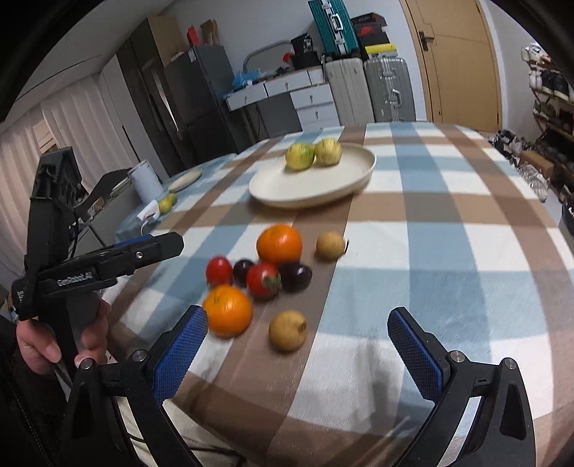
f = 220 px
In the real world, how wide is the brown round fruit @ x=287, y=328? Tell me briefly.
I'd estimate 2.7 centimeters.
